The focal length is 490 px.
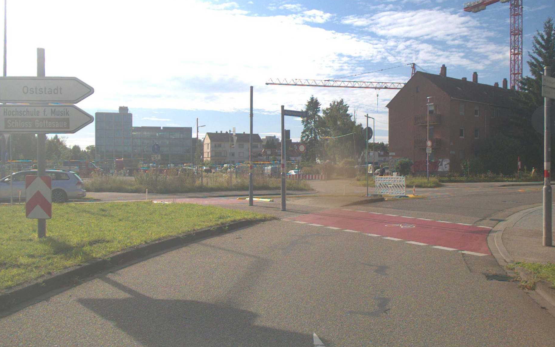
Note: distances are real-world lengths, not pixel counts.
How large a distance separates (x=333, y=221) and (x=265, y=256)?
18.8 feet

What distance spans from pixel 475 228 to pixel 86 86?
393 inches

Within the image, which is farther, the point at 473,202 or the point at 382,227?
the point at 473,202

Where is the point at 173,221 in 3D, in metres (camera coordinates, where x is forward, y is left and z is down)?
(12.10, 2.58, 1.14)

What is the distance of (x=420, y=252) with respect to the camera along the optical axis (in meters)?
9.05

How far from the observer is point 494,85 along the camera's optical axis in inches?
2998

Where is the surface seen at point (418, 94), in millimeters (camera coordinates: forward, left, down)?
(61653, -18037, -9572)

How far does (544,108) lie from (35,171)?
401 inches

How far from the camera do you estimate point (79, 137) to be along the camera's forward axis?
9321 mm

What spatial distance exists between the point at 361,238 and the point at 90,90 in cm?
627

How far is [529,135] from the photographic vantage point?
60.5 meters

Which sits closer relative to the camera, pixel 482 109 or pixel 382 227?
pixel 382 227

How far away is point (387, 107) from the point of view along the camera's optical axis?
215 ft

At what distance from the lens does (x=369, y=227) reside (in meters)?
12.5

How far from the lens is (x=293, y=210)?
17439mm

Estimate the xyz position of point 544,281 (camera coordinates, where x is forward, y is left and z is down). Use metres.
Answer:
(6.37, -3.53, 1.36)

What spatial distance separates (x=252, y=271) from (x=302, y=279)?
0.83m

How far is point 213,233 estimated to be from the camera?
36.4 feet

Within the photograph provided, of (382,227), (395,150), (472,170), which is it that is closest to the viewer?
(382,227)

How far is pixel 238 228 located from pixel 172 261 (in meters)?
4.31

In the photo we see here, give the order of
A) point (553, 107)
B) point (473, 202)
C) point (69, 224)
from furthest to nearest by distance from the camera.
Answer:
point (473, 202)
point (69, 224)
point (553, 107)

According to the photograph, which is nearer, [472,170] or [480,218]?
[480,218]

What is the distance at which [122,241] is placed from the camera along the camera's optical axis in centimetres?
884
